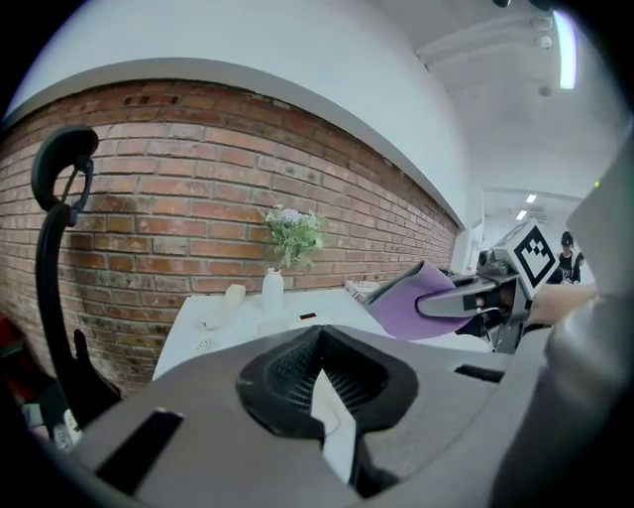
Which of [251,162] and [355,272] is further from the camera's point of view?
[355,272]

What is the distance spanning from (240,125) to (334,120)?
339mm

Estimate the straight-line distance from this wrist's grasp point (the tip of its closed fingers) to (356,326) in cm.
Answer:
35.3

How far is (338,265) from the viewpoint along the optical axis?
67.6 centimetres

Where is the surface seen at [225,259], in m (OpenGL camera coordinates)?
(-0.297, -0.021, -0.434)

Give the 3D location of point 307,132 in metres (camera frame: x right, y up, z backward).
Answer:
(-0.041, 0.459, -0.479)

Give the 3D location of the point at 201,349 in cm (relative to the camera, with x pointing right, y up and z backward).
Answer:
(-22.7, -18.8, -21.6)

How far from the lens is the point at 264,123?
1.309ft

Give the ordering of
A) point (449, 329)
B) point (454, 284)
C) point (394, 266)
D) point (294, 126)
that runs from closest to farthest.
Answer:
point (449, 329) → point (454, 284) → point (294, 126) → point (394, 266)

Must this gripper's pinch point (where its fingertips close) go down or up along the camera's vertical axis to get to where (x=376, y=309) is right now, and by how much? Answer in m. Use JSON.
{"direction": "down", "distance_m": 0.031}

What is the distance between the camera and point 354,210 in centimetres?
66.6

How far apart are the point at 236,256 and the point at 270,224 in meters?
0.154

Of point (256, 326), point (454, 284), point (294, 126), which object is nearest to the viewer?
point (454, 284)

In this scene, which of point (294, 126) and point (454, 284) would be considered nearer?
point (454, 284)

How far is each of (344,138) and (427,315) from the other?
27.94 inches

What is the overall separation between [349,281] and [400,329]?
1.680 ft

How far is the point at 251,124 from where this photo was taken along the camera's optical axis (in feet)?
1.242

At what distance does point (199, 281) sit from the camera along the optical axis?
1.314ft

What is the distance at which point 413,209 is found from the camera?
3.124 feet

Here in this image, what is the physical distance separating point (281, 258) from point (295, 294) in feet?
0.695

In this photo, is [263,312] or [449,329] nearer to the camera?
[449,329]

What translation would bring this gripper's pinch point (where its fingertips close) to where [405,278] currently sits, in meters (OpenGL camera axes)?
(0.110, 0.019, -0.075)

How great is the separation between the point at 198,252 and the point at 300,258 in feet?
1.048

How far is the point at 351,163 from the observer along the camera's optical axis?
607 mm

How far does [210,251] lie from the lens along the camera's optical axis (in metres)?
0.406

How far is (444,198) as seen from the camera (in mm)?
955

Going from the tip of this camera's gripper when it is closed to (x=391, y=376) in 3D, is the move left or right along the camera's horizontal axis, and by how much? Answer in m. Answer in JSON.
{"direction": "right", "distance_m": 0.019}
